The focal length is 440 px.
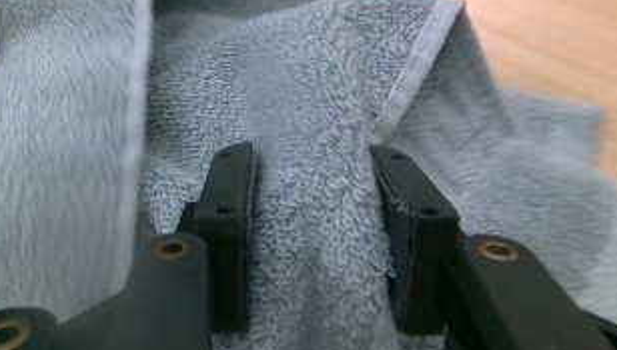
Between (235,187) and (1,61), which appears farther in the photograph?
(1,61)

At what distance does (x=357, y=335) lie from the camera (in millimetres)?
79

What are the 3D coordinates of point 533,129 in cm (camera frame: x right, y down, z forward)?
(8.3, -1.7, 16.9)

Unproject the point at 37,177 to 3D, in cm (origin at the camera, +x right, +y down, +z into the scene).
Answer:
(-6.0, 0.1, 9.1)

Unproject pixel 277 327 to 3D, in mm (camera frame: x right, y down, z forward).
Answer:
(-6, 28, 81)

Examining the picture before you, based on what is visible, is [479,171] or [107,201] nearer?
[107,201]

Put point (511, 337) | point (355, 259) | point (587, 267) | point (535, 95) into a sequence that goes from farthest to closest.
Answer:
1. point (535, 95)
2. point (587, 267)
3. point (355, 259)
4. point (511, 337)

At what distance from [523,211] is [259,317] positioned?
0.096 meters

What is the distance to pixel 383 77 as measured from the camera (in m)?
0.131

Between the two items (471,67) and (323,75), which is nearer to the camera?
(323,75)

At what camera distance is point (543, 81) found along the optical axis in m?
0.179

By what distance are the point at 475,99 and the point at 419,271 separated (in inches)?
4.28

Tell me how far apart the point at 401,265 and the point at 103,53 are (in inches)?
3.65

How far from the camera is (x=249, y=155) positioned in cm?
9.5

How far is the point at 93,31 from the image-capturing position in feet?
0.387

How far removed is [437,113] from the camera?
0.543 ft

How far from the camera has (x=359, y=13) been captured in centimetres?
13.7

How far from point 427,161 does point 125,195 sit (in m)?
0.107

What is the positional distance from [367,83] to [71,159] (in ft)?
0.270

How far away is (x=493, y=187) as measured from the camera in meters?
0.150

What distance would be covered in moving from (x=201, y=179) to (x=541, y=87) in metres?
0.141

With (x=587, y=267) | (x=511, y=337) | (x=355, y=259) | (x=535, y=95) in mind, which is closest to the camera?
(x=511, y=337)

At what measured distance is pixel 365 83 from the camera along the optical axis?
0.414ft
